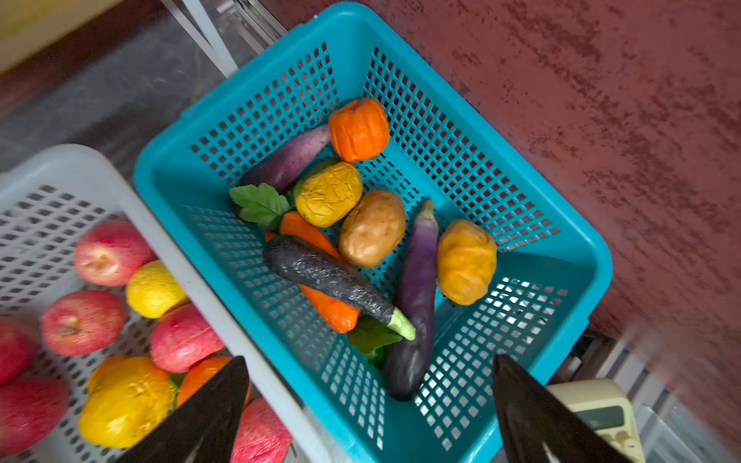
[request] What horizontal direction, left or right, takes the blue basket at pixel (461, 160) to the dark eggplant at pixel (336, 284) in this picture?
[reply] left
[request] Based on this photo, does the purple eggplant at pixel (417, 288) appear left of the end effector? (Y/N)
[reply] N
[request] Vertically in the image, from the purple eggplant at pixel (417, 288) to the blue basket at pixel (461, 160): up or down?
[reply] up
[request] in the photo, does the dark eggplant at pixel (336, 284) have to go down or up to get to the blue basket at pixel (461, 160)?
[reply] up
